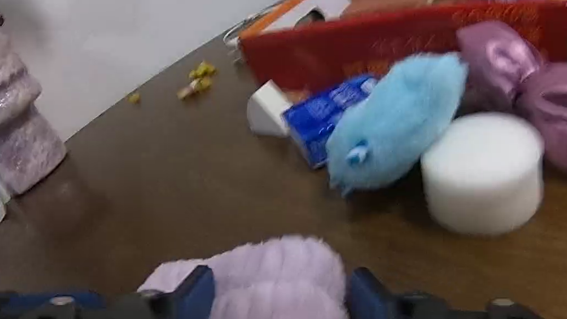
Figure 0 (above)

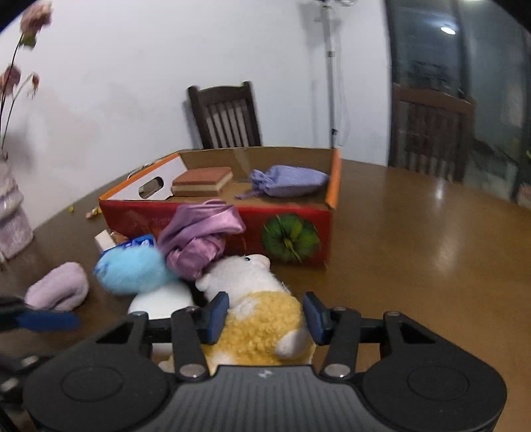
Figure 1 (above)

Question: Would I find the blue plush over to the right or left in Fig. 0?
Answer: Right

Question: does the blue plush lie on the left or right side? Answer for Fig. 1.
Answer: Left

